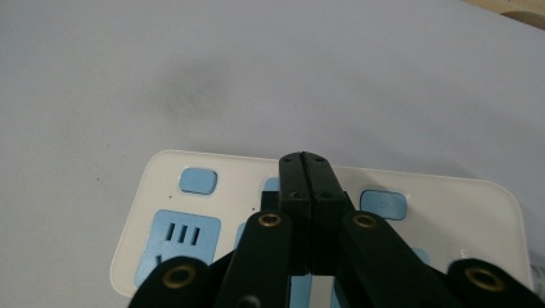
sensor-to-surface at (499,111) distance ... 14.8 centimeters
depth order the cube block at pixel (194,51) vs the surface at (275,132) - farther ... not in view
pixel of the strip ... (194,212)
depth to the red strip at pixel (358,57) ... no red strip in this image
